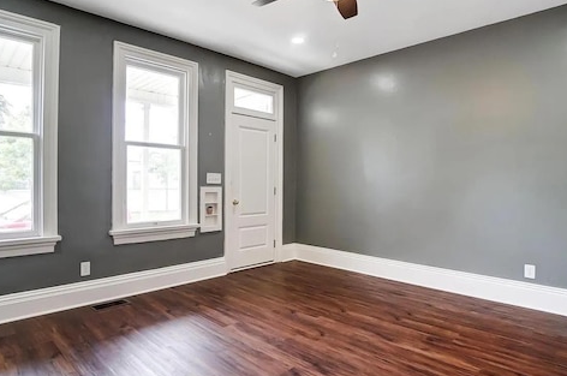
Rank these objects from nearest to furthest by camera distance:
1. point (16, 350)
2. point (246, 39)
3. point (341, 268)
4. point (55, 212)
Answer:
point (16, 350) < point (55, 212) < point (246, 39) < point (341, 268)

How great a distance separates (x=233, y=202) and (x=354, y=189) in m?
1.72

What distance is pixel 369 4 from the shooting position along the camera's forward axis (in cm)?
332

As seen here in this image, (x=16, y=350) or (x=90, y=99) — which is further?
(x=90, y=99)

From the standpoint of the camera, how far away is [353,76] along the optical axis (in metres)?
4.99

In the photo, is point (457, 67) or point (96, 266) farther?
point (457, 67)

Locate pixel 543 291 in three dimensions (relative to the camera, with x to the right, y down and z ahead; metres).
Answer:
(2.51, 1.00, 3.62)

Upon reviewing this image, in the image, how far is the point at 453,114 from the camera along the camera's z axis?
418 cm

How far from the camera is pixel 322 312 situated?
3338 mm

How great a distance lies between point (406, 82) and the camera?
4.51 meters

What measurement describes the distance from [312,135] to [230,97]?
1.51m

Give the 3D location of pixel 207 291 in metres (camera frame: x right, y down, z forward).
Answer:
(-0.88, 1.17, 3.86)

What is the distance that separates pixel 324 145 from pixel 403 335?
3083 millimetres

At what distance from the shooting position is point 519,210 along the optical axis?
376 cm

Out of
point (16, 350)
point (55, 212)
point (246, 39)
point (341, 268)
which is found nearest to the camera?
point (16, 350)

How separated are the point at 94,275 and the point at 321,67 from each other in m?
4.08

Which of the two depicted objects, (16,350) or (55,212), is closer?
(16,350)

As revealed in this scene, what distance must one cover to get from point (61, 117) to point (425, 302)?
13.5ft

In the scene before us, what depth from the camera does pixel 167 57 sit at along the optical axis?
3914 millimetres

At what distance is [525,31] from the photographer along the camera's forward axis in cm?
371

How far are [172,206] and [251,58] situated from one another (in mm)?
2291

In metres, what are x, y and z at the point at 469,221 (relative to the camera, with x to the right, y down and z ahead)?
(2.05, 0.37, 4.07)

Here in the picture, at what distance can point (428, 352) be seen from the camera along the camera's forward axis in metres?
2.63
